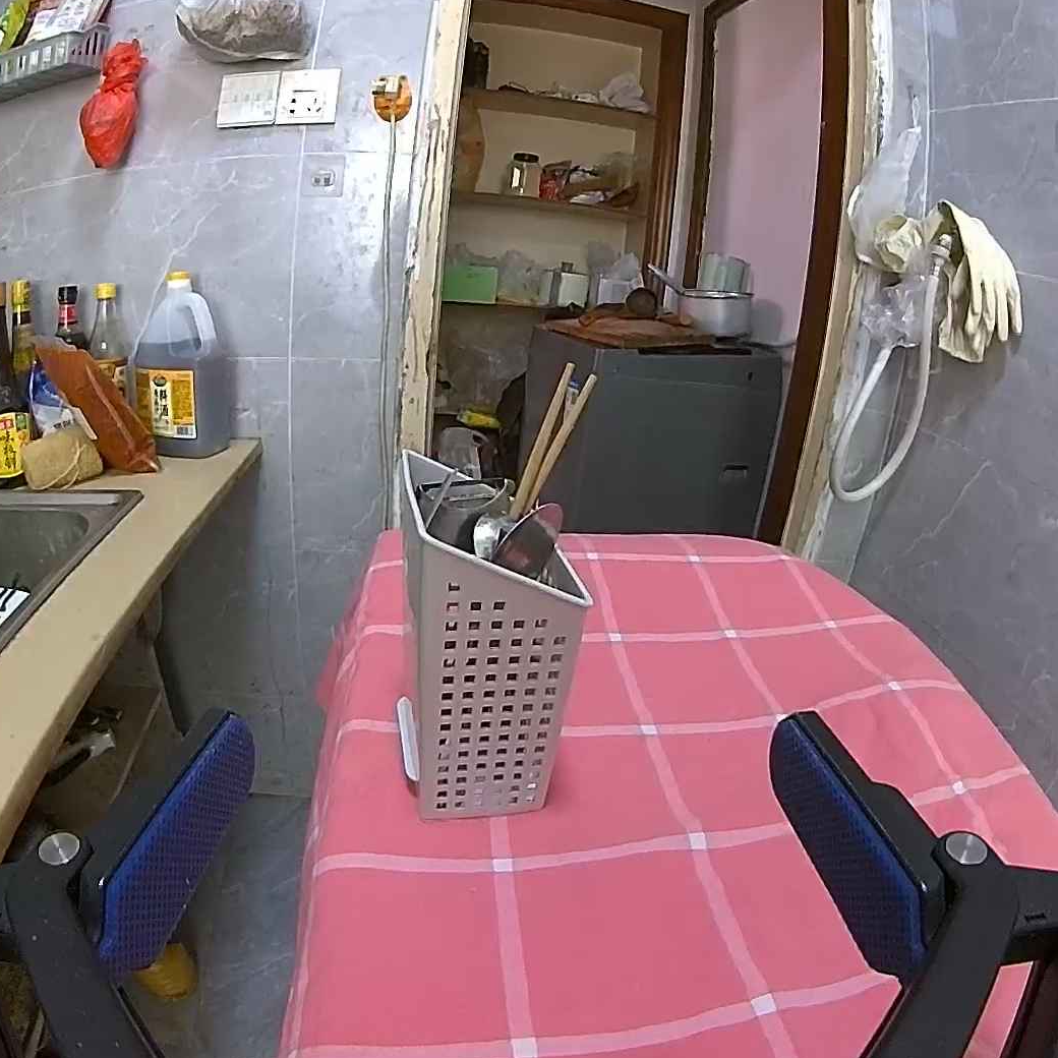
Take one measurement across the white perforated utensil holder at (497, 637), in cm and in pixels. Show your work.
True span ~ 7.4 cm
Edge pixels: (411, 636), (583, 625)
Apparent span = sqrt((583 - 411)**2 + (636 - 625)**2) = 172 px
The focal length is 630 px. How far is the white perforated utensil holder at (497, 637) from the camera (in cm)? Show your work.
Depth = focal length * true span / apparent span = 630 * 7.4 / 172 = 27.1 cm
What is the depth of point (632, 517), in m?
1.410
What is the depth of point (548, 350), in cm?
153.0
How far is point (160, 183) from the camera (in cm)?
67.5
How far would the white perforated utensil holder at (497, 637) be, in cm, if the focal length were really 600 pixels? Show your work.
Depth = focal length * true span / apparent span = 600 * 7.4 / 172 = 25.8 cm
